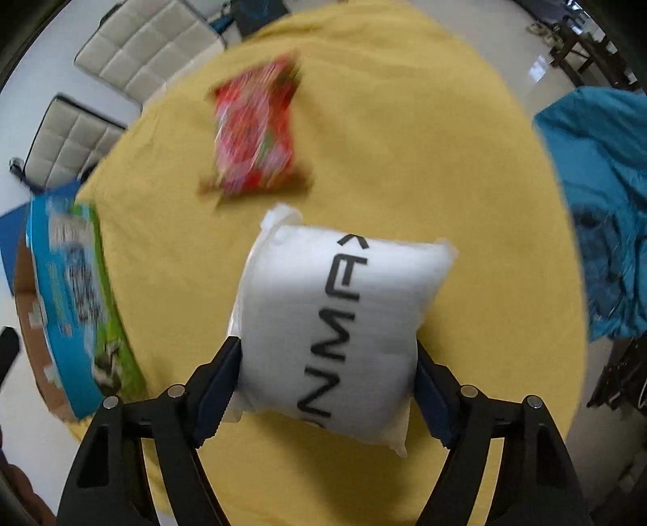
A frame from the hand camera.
> How far off is the white soft pack located at column 339, row 327 from whoever took this picture?
8.0cm
> How far is it from the white soft pack located at column 339, row 327 over to the surface at column 133, row 383?
28.2cm
> How far apart are the surface at column 331, row 385 and the surface at column 431, row 424 in real space, point to point?
3.8cm
> Depth check: which is nearer the camera, the surface at column 387, row 256 or the surface at column 133, row 383?
the surface at column 387, row 256
> Find out if the surface at column 108, row 260 is farther than 17cm from the camera
(yes/no)
yes
> The surface at column 387, row 256 and the surface at column 243, row 342: distance?
6.5cm
> Which is farther from the spot the photo was taken from, the surface at column 243, row 342 or the surface at column 282, row 98?
the surface at column 282, row 98
